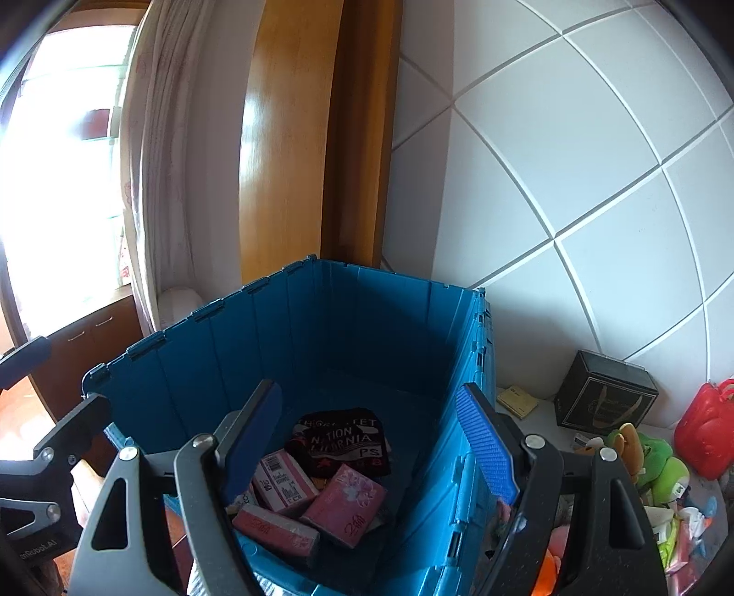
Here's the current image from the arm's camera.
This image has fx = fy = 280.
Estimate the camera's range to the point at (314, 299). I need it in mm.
664 millimeters.
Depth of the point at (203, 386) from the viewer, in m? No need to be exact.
0.38 meters.
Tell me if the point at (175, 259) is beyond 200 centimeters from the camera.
No.
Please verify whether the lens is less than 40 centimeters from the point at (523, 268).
No.
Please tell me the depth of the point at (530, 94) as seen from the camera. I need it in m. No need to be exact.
0.44 meters.
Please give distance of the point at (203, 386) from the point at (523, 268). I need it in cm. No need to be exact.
73 centimeters.
